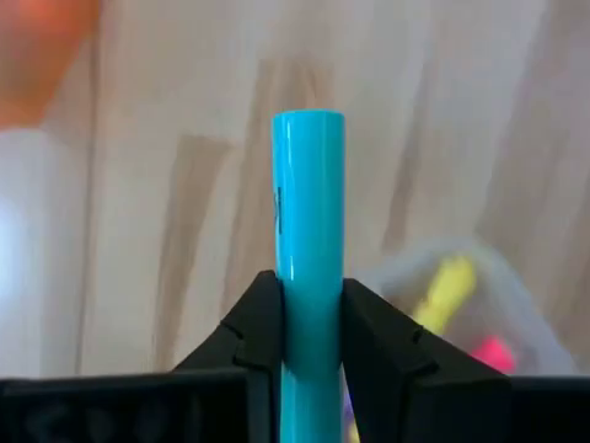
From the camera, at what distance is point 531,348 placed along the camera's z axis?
22.9 cm

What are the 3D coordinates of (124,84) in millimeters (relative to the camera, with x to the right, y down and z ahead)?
(-102, -82, 234)

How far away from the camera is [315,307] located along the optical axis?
0.090m

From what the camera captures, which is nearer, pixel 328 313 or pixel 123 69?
pixel 328 313

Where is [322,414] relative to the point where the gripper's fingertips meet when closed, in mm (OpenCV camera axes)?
(1, 25, -17)

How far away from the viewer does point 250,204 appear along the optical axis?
0.778ft

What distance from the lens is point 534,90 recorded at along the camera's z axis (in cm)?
20.3

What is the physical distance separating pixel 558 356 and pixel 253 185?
0.650 feet

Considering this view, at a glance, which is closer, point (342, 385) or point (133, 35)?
point (342, 385)

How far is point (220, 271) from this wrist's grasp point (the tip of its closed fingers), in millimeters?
149

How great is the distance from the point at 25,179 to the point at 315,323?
0.836 feet

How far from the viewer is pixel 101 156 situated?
0.246 meters

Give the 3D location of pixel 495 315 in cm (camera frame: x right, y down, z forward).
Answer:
(11.3, 5.3, 22.8)

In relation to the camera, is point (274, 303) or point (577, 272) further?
point (577, 272)

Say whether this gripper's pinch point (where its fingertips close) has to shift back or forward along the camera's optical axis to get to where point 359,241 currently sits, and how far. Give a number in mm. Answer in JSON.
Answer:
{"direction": "forward", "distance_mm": 122}

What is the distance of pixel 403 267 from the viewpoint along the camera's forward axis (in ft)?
0.756

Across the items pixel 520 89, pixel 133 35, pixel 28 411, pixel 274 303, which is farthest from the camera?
pixel 133 35

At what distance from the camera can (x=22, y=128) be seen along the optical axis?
250 mm

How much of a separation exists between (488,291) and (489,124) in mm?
91

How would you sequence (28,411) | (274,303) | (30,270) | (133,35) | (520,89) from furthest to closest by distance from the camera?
(30,270)
(133,35)
(520,89)
(274,303)
(28,411)

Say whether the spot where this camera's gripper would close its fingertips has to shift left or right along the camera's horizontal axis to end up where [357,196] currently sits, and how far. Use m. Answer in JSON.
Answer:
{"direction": "right", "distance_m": 0.029}

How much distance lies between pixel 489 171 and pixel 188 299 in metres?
0.193

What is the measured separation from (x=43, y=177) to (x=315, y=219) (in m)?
0.240

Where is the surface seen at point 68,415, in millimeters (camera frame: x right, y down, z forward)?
(-21, 18, 35)

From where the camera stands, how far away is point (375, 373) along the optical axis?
0.073 metres

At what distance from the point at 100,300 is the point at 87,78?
0.477 feet

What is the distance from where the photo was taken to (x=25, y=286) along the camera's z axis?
0.901 feet
